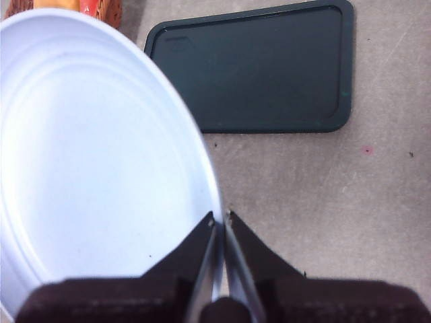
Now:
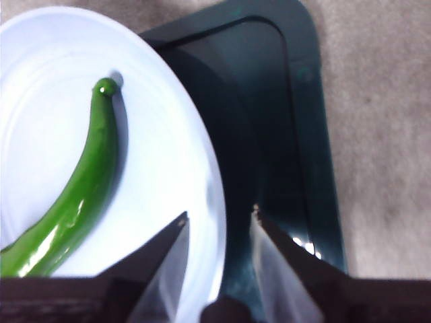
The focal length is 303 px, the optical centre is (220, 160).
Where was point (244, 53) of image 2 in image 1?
[323, 18]
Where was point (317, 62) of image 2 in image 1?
[352, 22]
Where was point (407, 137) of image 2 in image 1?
[379, 51]
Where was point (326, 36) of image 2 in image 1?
[356, 17]
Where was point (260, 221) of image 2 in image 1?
on the gripper
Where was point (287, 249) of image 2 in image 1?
on the gripper
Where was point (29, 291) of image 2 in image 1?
on the gripper
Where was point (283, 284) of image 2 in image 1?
on the gripper
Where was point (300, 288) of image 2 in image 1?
on the gripper
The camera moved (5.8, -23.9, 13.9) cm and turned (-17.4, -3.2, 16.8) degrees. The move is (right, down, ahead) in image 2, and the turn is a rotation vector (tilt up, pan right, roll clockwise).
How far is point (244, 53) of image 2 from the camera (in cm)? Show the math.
Match in image 1: (323, 18)
Lens distortion: small
Without the rotation = (323, 18) rotated by (17.4, 3.2, -16.8) degrees = (296, -158)
Parallax in y = -158 - 53 = -211 px
Pixels from centre = -158 - 160 = -318 px
Depth = (focal length * move down - pixels from centre * move ahead) / parallax = (303 * (-23.9) - (-318) * 13.9) / (-211) = (-7241.7 - (-4420.2)) / (-211) = -2821.5 / (-211) = 13.4 cm
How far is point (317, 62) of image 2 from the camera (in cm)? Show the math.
Match in image 1: (352, 22)
Lens distortion: small
Without the rotation = (352, 22) rotated by (17.4, 3.2, -16.8) degrees = (334, -166)
Parallax in y = -166 - 62 = -228 px
Pixels from centre = -166 - 160 = -326 px
Depth = (focal length * move down - pixels from centre * move ahead) / parallax = (303 * (-23.9) - (-326) * 13.9) / (-228) = (-7241.7 - (-4531.4)) / (-228) = -2710.3 / (-228) = 11.9 cm
